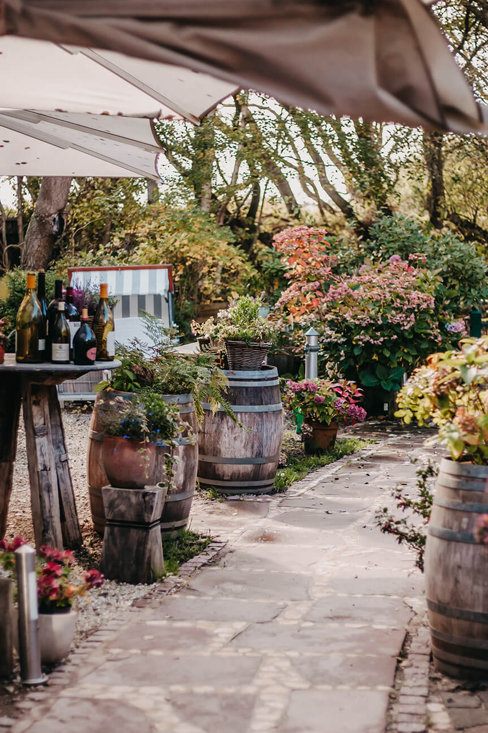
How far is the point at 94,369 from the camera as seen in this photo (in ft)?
13.4

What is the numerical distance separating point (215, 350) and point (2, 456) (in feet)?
5.96

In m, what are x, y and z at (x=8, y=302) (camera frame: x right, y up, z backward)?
(-2.26, 0.61, -8.44)

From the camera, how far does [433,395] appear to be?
311cm

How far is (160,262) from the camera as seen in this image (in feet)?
37.0

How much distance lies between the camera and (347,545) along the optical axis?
4638 millimetres

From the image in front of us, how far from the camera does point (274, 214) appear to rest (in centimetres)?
1312

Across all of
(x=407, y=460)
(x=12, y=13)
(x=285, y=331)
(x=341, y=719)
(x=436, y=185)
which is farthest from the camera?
(x=436, y=185)

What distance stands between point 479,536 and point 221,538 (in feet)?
9.02

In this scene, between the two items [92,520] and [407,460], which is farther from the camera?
[407,460]

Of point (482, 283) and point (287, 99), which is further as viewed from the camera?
point (482, 283)

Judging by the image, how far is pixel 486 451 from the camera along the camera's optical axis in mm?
2871

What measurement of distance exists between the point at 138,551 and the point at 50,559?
2.73 feet

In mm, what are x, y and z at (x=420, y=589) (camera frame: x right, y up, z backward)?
(806, -1020, -3942)

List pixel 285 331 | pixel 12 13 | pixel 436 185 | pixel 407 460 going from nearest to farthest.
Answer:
pixel 12 13, pixel 407 460, pixel 285 331, pixel 436 185

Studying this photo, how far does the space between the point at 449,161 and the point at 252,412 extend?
26.9ft

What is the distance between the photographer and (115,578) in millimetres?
3995

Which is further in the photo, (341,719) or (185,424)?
(185,424)

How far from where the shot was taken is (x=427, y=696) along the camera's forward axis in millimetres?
2838

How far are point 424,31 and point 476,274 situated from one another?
8.41 metres

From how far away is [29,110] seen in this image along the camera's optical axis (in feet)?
14.4

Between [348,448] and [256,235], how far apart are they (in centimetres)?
594

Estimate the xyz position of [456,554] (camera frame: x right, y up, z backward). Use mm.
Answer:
(692, -612, -2810)
